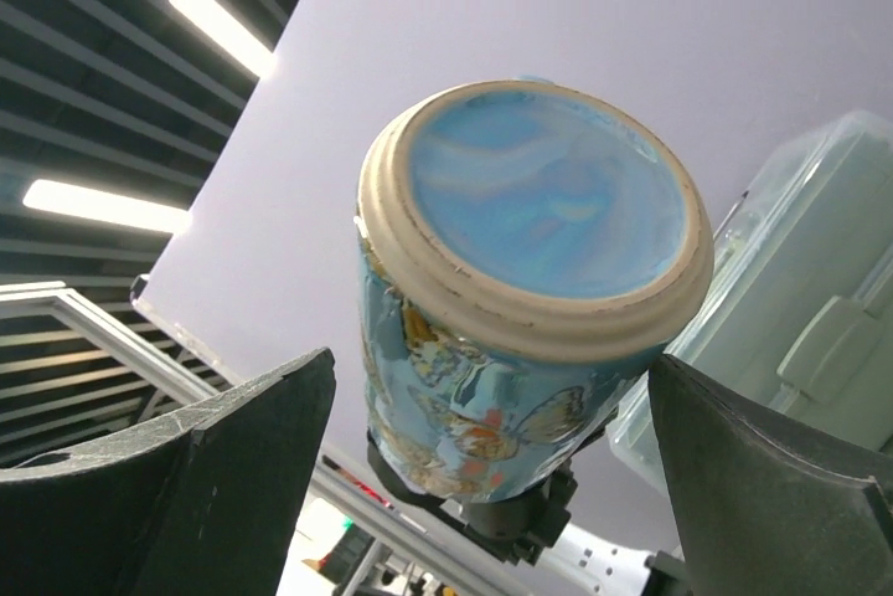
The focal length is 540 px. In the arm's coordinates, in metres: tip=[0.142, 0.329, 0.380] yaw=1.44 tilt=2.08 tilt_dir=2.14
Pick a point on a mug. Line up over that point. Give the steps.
Mug: at (533, 230)
Going straight down, the gripper lands at: (579, 429)
Error right in the picture ≈ 0.030 m (as if seen from straight overhead; perspective puts the point's pixel left of the landing spot)
Error up in the picture ≈ -0.037 m (as if seen from straight overhead; perspective puts the point's pixel above the landing spot)
Picture right, in the arm's axes = (cos(yaw), sin(yaw)) = (cos(1.44), sin(1.44)) = (0.130, 0.991)
Picture up, in the arm's axes = (-sin(yaw), cos(yaw)) = (-0.991, 0.130)
Move = error right × picture right + error up × picture up = 0.030 × (0.130, 0.991) + (-0.037) × (-0.991, 0.130) = (0.041, 0.025) m
New position = tip + move = (0.142, 0.329) + (0.041, 0.025) = (0.183, 0.354) m
Length of the move = √(0.041² + 0.025²) = 0.048 m
Already lined up (within 0.02 m)? 0.048 ≥ 0.02, so no
